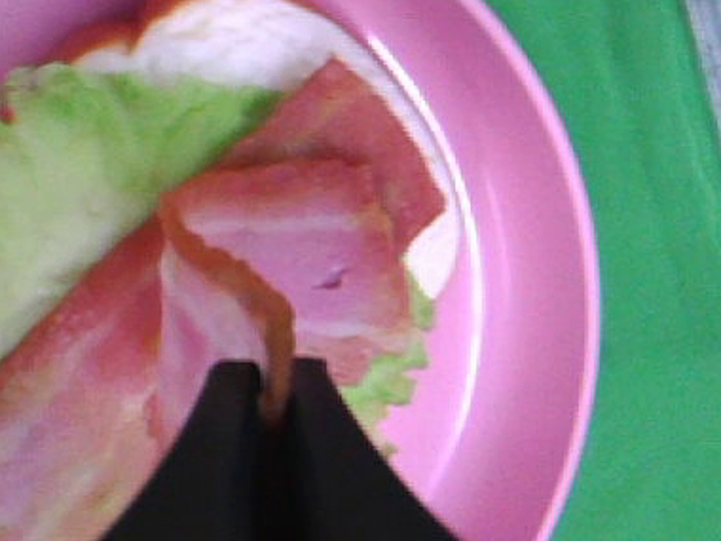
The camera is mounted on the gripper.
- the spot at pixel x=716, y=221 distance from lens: 284 millimetres
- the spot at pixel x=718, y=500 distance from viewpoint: 310 millimetres
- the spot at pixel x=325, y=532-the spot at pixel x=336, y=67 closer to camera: The spot at pixel x=325, y=532
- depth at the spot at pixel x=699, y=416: 299 millimetres
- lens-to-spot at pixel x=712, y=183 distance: 280 millimetres
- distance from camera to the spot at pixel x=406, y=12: 202 millimetres
